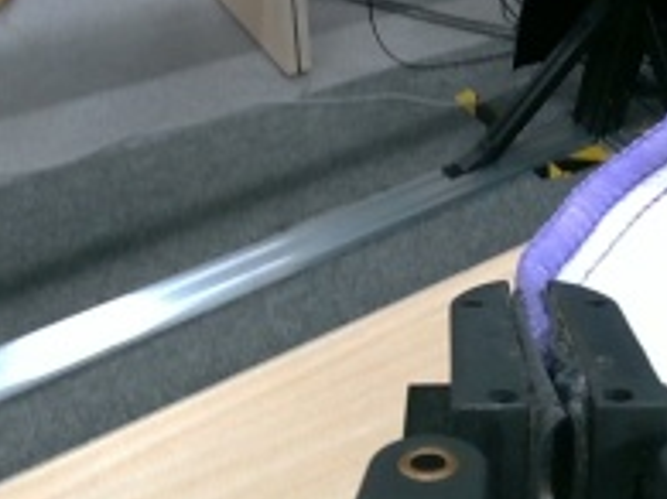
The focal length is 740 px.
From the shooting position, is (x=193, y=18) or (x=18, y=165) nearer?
(x=18, y=165)

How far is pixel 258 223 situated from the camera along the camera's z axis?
1.36 metres

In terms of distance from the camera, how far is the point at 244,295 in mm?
1240

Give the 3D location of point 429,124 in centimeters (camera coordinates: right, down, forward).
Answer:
(20.2, -25.9, 154.3)

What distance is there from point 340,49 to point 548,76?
1.869 ft

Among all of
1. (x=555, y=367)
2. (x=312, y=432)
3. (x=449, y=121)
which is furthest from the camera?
(x=449, y=121)

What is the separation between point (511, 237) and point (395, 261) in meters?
0.22

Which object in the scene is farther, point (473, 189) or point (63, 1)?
point (63, 1)

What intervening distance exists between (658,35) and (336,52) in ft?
2.38

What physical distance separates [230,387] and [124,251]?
1001mm

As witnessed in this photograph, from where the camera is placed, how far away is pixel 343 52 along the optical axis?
5.687ft

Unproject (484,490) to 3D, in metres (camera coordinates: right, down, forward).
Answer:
(0.013, 0.022, 0.064)

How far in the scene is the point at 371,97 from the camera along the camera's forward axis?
5.297 feet

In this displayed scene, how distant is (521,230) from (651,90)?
423 millimetres

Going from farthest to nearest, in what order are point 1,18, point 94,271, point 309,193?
1. point 1,18
2. point 309,193
3. point 94,271

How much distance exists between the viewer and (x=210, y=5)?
1.89m

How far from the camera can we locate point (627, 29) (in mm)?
1292

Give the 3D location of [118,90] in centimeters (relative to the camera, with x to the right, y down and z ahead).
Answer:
(-43.5, -32.7, 165.4)

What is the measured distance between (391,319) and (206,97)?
1.31 meters

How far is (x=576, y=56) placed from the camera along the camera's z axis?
52.32 inches

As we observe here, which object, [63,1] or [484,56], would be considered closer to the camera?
[484,56]

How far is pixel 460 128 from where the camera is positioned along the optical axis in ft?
5.04

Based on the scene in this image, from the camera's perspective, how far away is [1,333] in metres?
1.22
